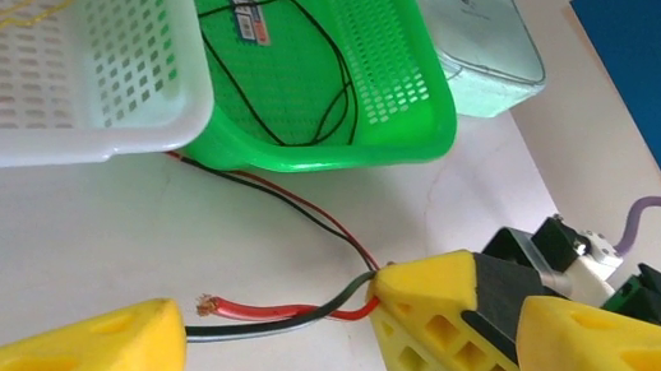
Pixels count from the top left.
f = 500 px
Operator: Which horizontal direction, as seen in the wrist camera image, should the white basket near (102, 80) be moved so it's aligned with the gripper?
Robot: right
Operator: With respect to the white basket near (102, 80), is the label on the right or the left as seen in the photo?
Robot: right
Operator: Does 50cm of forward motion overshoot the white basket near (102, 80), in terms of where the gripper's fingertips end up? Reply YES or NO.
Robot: YES
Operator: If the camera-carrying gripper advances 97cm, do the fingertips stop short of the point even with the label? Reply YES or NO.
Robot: NO
